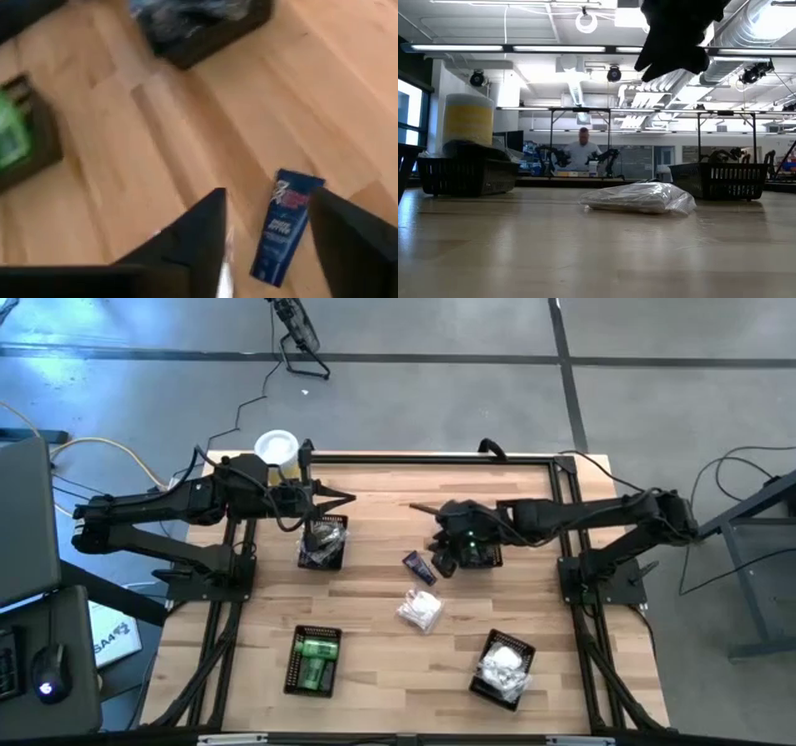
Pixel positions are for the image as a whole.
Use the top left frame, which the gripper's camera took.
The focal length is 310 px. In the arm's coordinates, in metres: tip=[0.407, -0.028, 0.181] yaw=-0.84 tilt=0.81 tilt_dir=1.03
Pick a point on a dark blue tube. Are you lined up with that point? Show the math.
Dark blue tube: pixel (284, 227)
Going straight down, the gripper lands at: (316, 246)
Offset right in the image ≈ -0.023 m
Offset up in the image ≈ 0.013 m
Image right, in the arm's axes = (cos(yaw), sin(yaw)) = (cos(-0.84), sin(-0.84)) = (0.667, -0.745)
Image up, in the arm's axes = (-sin(yaw), cos(yaw)) = (0.745, 0.667)
Move = offset right × image right + offset up × image up = -0.023 × (0.667, -0.745) + 0.013 × (0.745, 0.667) = (-0.006, 0.026) m
New position = tip + move = (0.407, -0.028) + (-0.006, 0.026) = (0.401, -0.002) m
Length of the move = √((-0.006)² + 0.026²) = 0.027 m
Lined up (within 0.02 m)? 0.027 ≥ 0.02, so no
